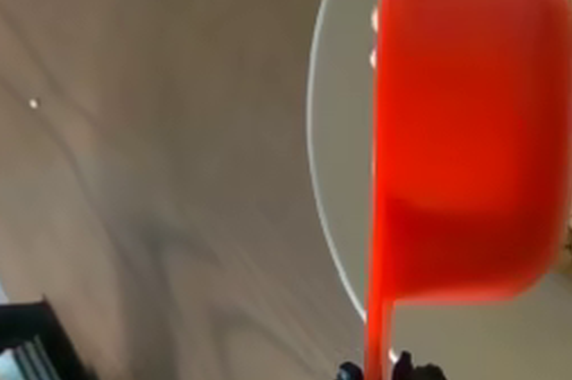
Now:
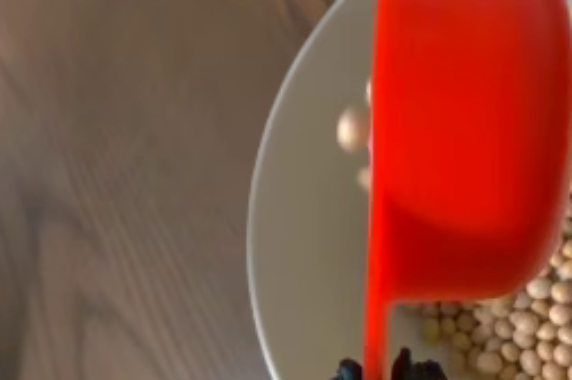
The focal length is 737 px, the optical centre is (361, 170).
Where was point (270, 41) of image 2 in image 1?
[313, 19]
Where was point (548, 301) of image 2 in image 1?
out of view
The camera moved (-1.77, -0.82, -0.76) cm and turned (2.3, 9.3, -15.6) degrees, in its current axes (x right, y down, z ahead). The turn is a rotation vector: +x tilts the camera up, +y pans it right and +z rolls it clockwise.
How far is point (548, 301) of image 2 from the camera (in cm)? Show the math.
Match in image 1: out of view, so can't triangulate
Estimated depth: about 22.8 cm
